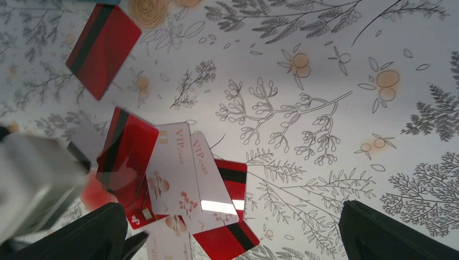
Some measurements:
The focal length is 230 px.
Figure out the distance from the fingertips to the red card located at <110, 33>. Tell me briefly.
About 20.4 centimeters.
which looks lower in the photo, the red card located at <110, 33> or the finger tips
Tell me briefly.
In the photo, the finger tips appear lower than the red card located at <110, 33>.
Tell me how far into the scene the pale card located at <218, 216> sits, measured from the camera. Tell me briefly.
Close to 20.8 centimeters.
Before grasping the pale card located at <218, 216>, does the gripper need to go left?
Yes.
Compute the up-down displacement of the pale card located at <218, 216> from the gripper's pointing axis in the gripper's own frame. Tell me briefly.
Approximately 8.6 centimeters down.
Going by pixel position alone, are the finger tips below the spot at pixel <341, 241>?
No.
